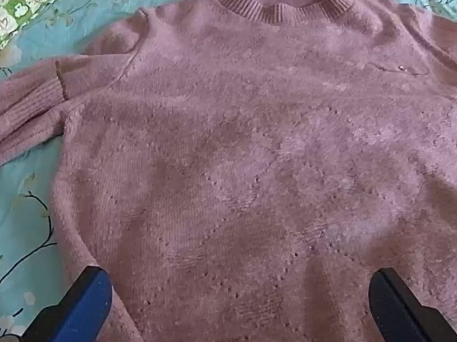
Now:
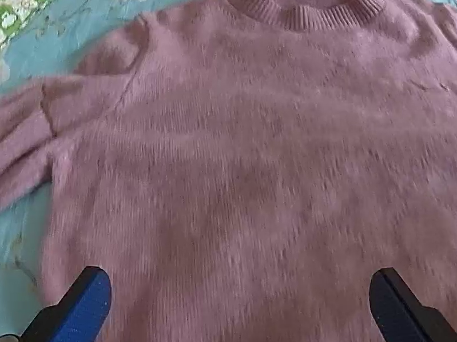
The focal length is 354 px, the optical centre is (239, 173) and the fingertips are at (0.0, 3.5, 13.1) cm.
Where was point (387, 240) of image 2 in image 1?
[344, 173]
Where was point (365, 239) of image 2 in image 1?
[325, 172]
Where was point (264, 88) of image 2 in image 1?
[244, 67]
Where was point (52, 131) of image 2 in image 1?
[64, 95]
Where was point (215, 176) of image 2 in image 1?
[202, 125]
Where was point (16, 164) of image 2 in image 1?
[32, 120]
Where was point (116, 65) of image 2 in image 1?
[120, 47]
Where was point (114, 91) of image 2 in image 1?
[119, 66]
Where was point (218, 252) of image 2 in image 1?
[203, 177]
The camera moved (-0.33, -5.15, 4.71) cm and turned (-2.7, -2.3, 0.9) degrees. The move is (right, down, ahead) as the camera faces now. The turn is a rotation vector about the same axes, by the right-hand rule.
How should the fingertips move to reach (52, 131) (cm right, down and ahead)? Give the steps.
Match in image 1: (64, 95)
Lens distortion: too large to triangulate
Depth by eye ≈ 26.2 cm
Right of the camera ≈ -15.5 cm
Down from the camera ≈ -3.5 cm
From the fingertips = (right, down, depth) − fingertips = (-15.5, -3.5, 26.2) − (0.0, 3.5, 13.1) = (-15.5, -7.0, 13.1) cm
If I closed now, would that point be between the fingertips? no
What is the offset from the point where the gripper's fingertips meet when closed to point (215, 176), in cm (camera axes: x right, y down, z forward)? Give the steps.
Match in image 1: (202, 125)
Lens distortion: small
Corrected for the turn = (202, 125) rotated by (2.7, 2.3, -0.9) degrees = (215, 109)
Shift in y = 109 − 176 = -67 px
Pixels from centre = 109 − 173 = -64 px
Depth = (focal length × move down − pixels from centre × move ahead) ÷ shift = (354 × (-5.15) − (-64) × 4.71) ÷ (-67) = (-1823.1 − (-301.44)) ÷ (-67) = -1521.66 ÷ (-67) = 22.7 cm
Right of the camera = (x − centre x) × depth ÷ focal length = (215 − 239) × 22.7 ÷ 354 = -1.5 cm
Down from the camera = (y − centre y) × depth ÷ focal length = (176 − 173) × 22.7 ÷ 354 = 0.2 cm
From the fingertips = (right, down, depth) − fingertips = (-1.5, 0.2, 22.7) − (0.0, 3.5, 13.1) = (-1.5, -3.3, 9.6) cm
If I closed now, would that point be between the fingertips? no
